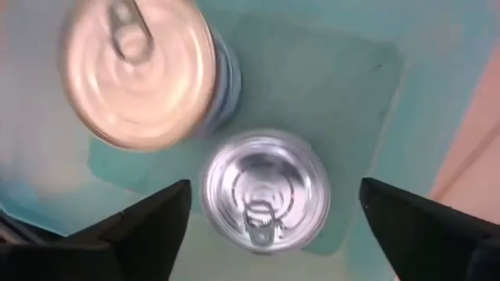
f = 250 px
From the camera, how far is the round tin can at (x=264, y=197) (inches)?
Close to 6.9 in.
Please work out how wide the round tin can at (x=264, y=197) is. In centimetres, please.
About 9.2 cm across.
